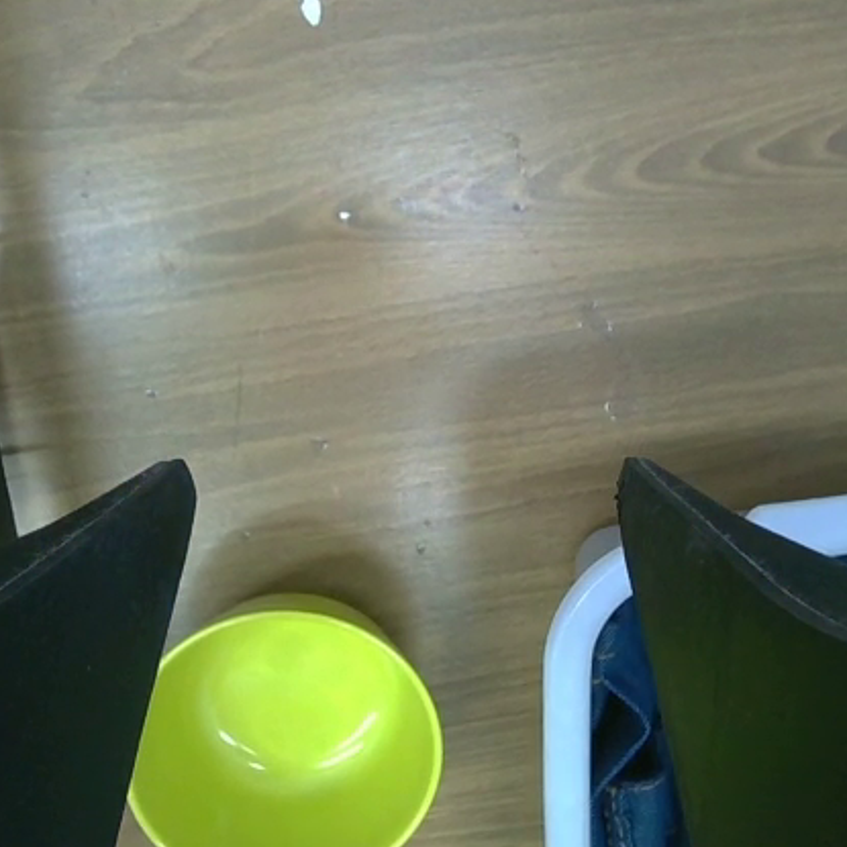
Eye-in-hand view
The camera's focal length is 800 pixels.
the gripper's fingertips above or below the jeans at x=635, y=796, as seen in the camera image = Above.
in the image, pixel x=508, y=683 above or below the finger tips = Below.
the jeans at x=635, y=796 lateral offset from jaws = Right 69 mm.
